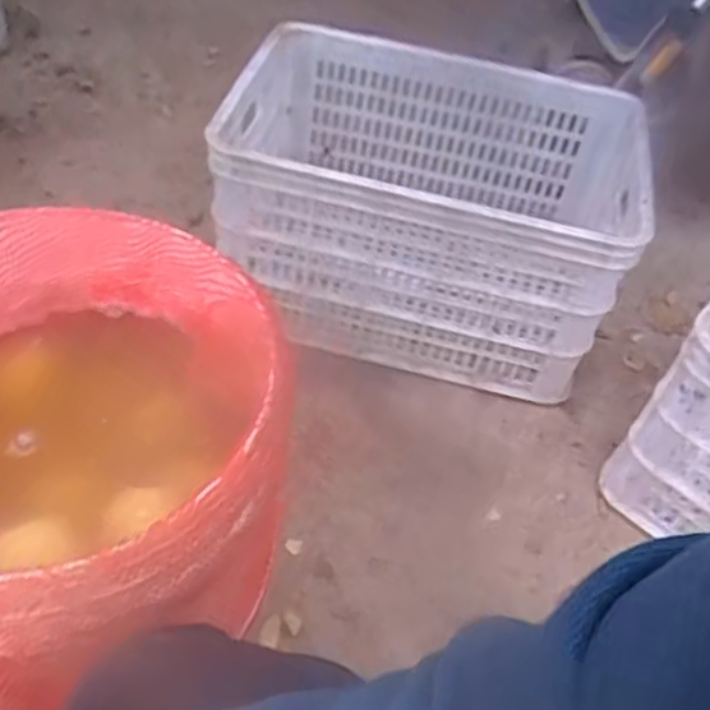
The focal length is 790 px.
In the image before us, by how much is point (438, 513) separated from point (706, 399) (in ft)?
1.07

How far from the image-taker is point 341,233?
97.4cm

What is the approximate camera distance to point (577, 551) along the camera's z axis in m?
0.95

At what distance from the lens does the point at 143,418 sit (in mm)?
581

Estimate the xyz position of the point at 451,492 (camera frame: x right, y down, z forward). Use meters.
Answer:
(0.118, 0.168, 0.970)

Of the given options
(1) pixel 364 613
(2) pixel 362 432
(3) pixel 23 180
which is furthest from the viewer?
(3) pixel 23 180

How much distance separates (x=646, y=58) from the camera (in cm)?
136.7

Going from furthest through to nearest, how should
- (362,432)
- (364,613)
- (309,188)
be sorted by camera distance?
(362,432), (309,188), (364,613)

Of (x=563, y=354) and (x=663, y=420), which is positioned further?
(x=563, y=354)

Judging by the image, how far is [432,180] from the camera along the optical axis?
1.35 metres

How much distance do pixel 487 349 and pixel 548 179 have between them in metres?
0.41

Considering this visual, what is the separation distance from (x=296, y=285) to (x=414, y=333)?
0.17 meters

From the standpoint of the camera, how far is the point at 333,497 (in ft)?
3.04

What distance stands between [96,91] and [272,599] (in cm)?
110.7

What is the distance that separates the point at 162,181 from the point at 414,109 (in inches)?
17.66

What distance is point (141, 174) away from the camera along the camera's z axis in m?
1.34

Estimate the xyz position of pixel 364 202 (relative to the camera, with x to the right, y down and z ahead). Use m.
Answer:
(0.011, -0.178, 0.925)

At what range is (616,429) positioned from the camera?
42.31 inches

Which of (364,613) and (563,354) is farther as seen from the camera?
(563,354)

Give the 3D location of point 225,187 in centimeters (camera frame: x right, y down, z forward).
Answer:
(-15.9, -20.6, 97.1)

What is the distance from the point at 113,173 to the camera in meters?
1.32

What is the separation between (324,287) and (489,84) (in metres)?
0.44

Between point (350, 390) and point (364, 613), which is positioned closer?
point (364, 613)
